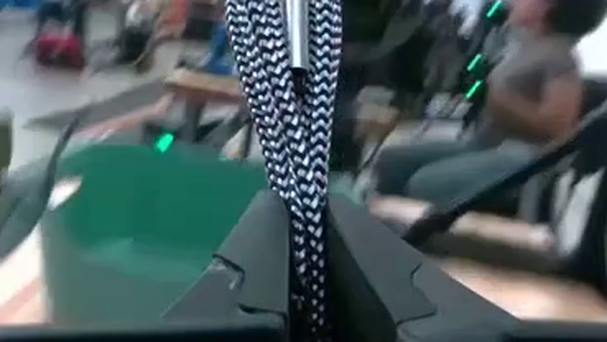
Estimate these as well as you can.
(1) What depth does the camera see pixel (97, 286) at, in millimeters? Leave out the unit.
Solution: 419
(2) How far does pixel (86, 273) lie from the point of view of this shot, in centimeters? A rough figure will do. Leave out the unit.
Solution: 41
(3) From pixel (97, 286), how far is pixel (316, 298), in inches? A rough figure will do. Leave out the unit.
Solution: 15
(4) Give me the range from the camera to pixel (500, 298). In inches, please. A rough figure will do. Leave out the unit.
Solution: 25
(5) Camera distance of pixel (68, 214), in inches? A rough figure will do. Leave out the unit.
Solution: 20
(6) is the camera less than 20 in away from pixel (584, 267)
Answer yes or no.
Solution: no
